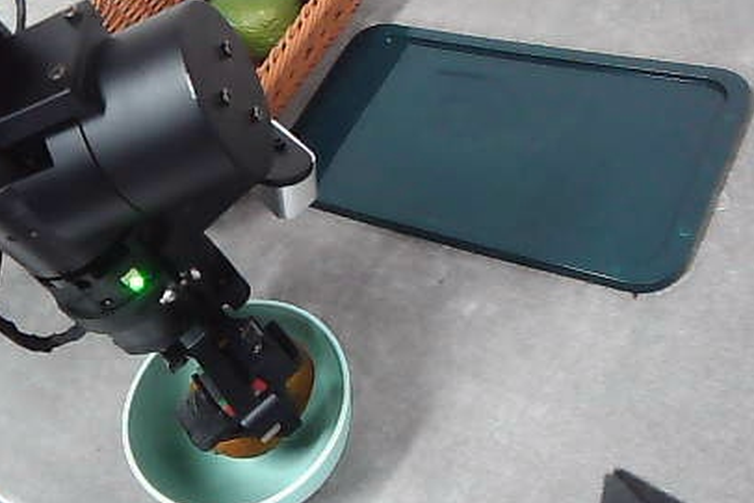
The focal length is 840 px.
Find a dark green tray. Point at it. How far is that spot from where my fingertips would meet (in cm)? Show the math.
Where the fingertips would meet: pixel (299, 499), depth ≈ 12.3 cm
Dark green tray: pixel (532, 153), depth ≈ 51.3 cm
Ahead = object depth - fingertip depth = 51.3 - 12.3 = 39.0 cm
Right of the fingertips ≈ 14.5 cm
Down from the fingertips ≈ -11.9 cm
Straight-line distance = sqrt(ahead^2 + right^2 + down^2) = sqrt(39.0^2 + 14.5^2 + (-11.9)^2) = 43.3 cm
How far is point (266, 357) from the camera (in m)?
0.378
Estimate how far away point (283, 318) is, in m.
0.433
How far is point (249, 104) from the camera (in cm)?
29.7
